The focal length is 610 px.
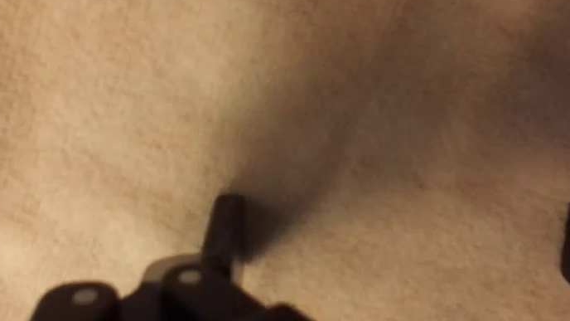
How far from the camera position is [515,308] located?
0.17 meters

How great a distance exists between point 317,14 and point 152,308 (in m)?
0.07

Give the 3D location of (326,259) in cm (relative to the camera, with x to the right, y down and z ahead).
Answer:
(1.1, 2.7, 16.5)

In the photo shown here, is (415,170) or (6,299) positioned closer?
(415,170)

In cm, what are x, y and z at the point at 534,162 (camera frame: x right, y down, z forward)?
(6.0, 0.0, 14.7)

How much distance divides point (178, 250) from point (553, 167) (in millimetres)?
99

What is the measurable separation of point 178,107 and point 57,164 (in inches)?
1.45

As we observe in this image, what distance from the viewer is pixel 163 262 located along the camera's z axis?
159 mm

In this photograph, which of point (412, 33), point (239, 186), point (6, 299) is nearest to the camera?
point (412, 33)

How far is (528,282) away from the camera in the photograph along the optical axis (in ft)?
0.53

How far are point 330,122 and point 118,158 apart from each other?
0.06 metres

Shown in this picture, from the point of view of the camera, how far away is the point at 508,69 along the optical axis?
137 millimetres

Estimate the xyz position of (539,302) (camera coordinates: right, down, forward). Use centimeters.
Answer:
(6.9, 3.8, 16.5)

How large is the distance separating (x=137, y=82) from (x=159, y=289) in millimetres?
53

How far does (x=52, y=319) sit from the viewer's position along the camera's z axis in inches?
4.06

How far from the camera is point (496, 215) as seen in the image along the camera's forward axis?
6.08 inches

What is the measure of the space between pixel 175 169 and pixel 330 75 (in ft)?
0.15

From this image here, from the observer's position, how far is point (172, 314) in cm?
11.0

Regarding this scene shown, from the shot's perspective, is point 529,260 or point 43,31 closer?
point 43,31

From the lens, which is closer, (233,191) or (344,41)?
(344,41)

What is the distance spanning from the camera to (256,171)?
0.15 metres

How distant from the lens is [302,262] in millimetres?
166

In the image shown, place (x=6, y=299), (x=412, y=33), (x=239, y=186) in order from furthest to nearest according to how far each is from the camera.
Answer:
(x=6, y=299)
(x=239, y=186)
(x=412, y=33)
